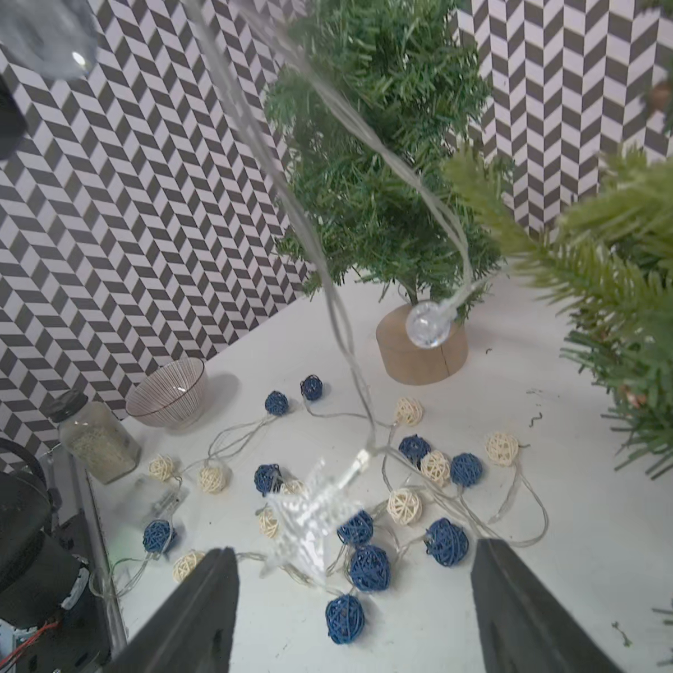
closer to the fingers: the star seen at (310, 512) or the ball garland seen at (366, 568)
The ball garland
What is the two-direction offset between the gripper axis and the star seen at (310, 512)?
Left by 0.4 cm, down by 20.4 cm
